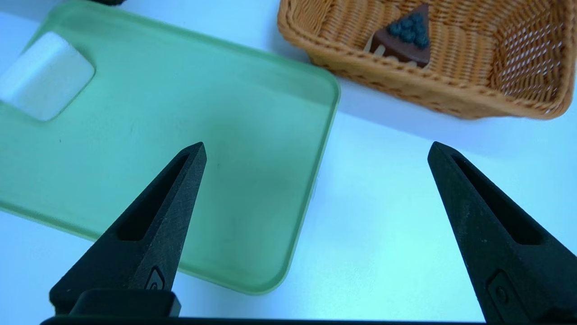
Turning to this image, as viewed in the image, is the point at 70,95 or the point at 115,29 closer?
the point at 70,95

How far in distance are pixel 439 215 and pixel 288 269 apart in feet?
0.576

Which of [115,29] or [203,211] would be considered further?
[115,29]

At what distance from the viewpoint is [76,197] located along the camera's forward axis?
31.2cm

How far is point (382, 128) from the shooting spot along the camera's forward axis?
1.153ft

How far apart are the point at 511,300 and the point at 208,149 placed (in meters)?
0.305

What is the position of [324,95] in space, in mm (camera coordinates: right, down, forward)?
(42, -84, 358)

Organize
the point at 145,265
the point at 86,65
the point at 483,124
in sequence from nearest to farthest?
the point at 145,265
the point at 86,65
the point at 483,124

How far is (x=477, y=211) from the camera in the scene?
3.37 inches

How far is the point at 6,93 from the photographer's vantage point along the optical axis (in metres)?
0.281

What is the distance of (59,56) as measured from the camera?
30.1cm

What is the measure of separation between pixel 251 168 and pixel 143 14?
262mm

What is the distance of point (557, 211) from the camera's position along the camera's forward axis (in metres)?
0.328

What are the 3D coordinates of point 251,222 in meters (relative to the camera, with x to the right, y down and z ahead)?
(-0.041, 0.062, 0.311)

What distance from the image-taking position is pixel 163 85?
1.163 ft

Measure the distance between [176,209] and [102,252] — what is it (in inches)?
0.94

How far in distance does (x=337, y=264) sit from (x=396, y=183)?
112 millimetres

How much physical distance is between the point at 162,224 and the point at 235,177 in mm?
251

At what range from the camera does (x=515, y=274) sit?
0.069 metres

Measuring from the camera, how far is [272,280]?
0.295 metres

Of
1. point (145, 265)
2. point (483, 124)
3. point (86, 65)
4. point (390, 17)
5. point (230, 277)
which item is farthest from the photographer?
point (390, 17)

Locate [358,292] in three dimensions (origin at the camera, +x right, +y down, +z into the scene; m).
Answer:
(0.068, 0.130, 0.295)
